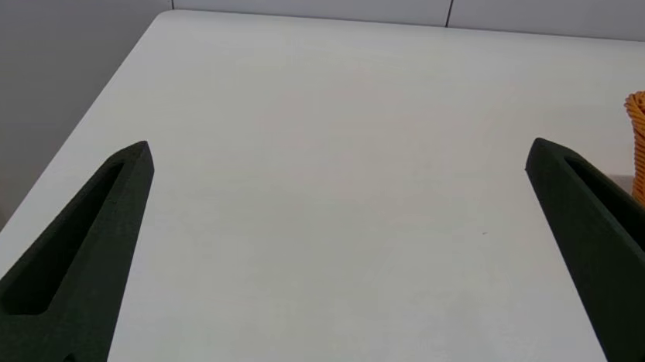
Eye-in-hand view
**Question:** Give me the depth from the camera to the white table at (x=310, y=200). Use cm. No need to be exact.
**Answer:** 42

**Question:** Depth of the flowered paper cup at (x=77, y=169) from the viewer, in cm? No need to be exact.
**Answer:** no flowered paper cup visible

